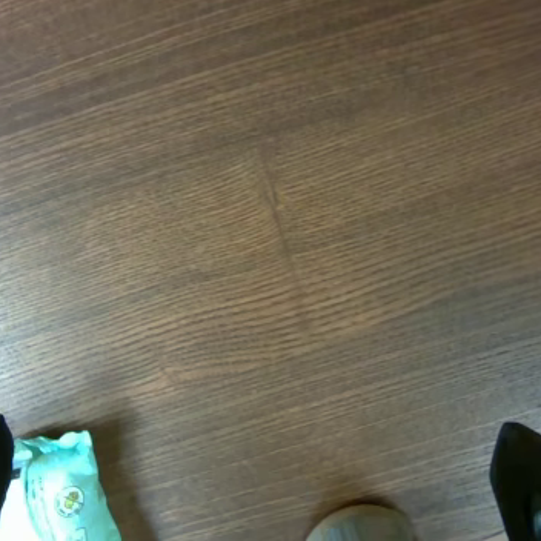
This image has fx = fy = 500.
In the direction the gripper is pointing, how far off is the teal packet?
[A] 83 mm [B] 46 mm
A

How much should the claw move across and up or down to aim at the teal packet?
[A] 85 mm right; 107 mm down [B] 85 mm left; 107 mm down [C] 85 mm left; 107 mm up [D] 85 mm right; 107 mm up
B

